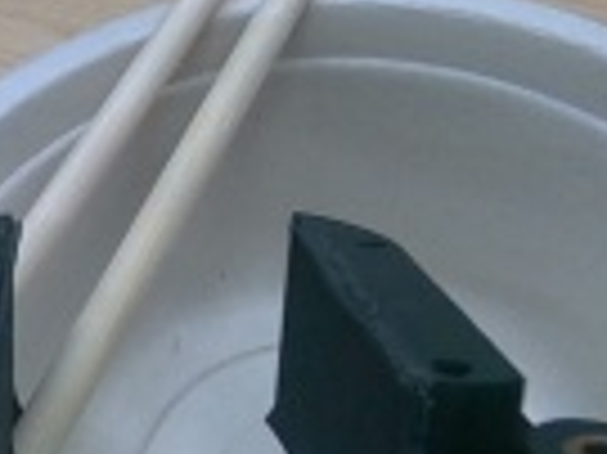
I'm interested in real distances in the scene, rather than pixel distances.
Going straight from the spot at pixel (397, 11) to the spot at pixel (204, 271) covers 5.0 centimeters.
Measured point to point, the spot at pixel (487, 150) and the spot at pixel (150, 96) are 5.2 centimeters apart.
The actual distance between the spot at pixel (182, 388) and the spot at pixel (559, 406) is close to 5.6 centimeters.
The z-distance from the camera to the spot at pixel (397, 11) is 14.7 centimeters.
